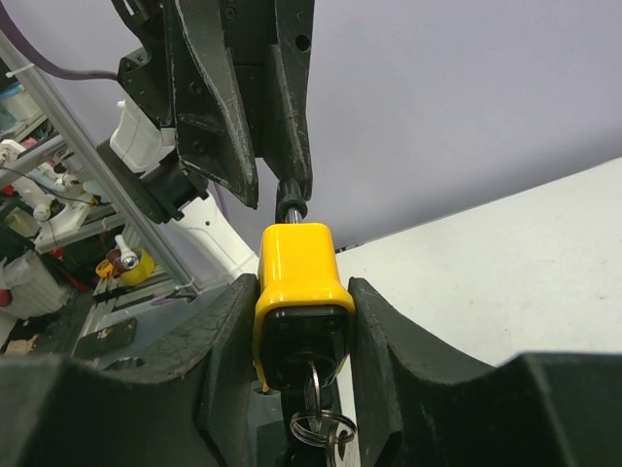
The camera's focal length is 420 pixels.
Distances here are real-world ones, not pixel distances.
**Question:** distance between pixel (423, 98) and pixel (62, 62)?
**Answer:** It's about 59.8 cm.

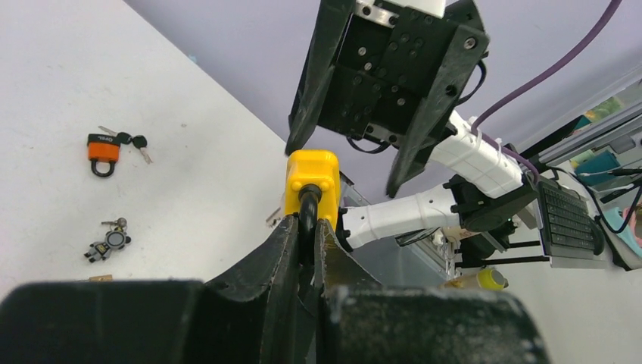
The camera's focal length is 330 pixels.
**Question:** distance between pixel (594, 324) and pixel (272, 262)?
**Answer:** It's about 259.9 cm.

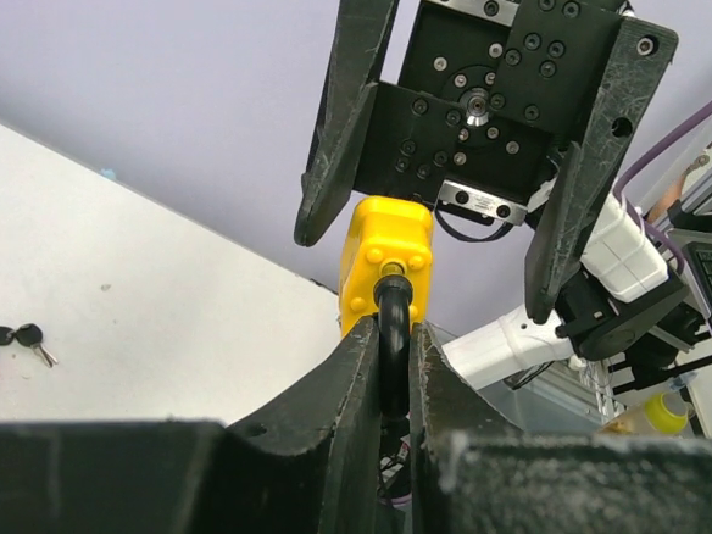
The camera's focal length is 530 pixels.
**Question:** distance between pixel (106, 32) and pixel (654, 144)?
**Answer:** It's about 76.5 cm.

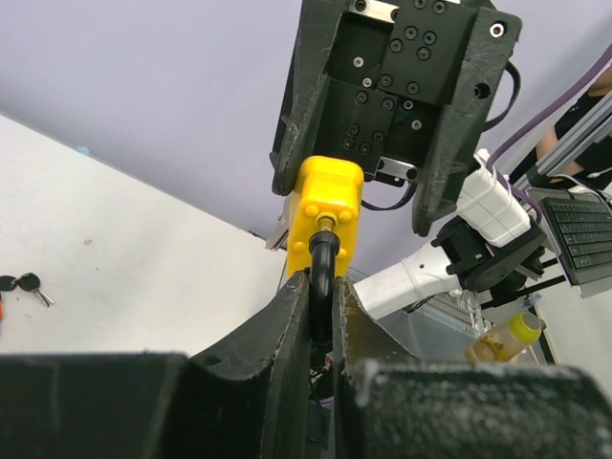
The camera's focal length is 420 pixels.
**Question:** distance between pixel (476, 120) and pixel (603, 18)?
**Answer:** It's about 64.0 cm.

